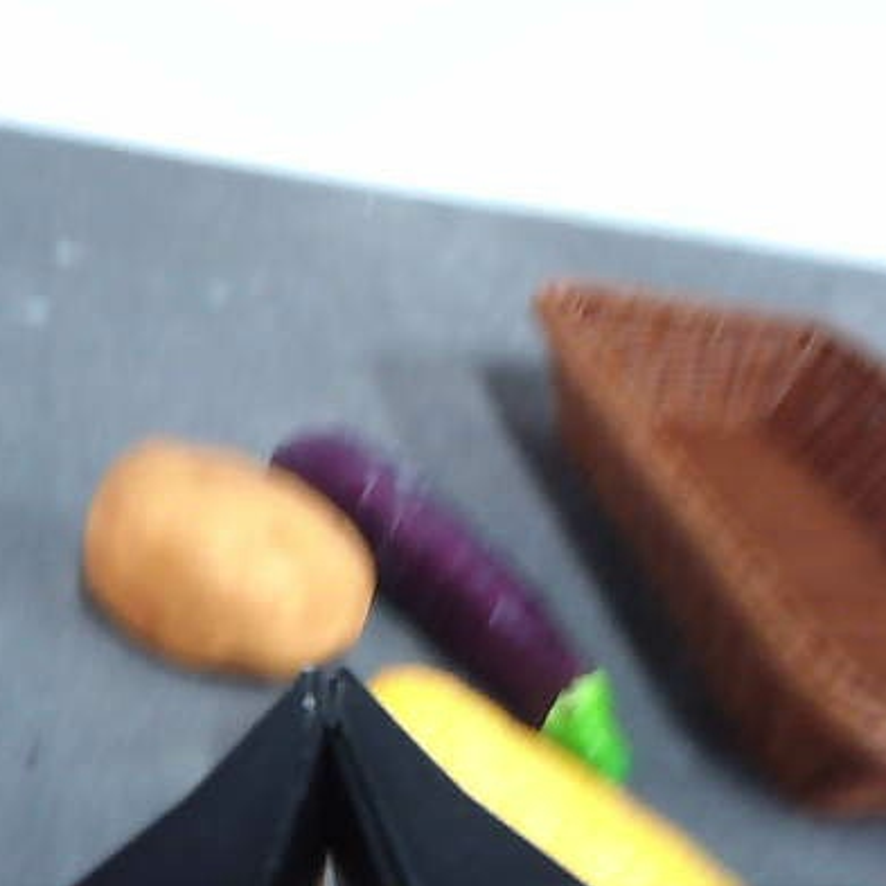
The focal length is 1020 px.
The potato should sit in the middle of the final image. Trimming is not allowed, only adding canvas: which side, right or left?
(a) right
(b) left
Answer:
b
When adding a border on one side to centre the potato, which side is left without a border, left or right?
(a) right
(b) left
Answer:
a
